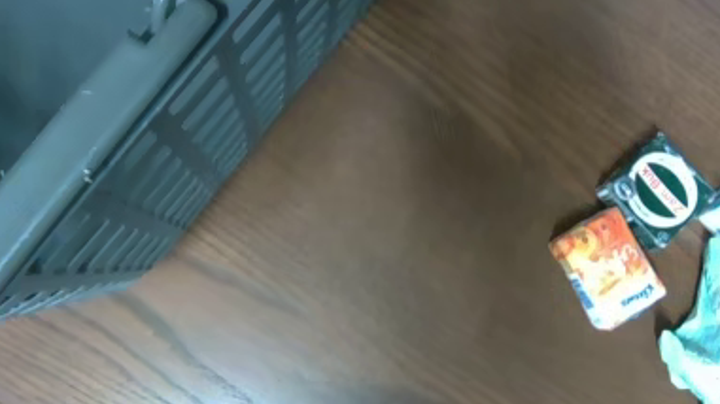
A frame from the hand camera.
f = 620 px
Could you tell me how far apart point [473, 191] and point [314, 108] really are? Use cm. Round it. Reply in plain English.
The straight-line distance between point [473, 191] and point [314, 108] is 13 cm.

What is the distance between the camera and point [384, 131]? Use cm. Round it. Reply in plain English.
Point [384, 131] has a depth from the camera of 45 cm.

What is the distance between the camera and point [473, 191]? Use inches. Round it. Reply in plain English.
Point [473, 191] has a depth from the camera of 18 in.

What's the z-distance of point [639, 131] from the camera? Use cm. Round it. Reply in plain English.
Point [639, 131] is at a depth of 46 cm.

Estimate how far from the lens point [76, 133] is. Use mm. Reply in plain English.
Along the camera's viewing axis, point [76, 133] is 159 mm out.

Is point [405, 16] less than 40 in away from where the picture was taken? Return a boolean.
true

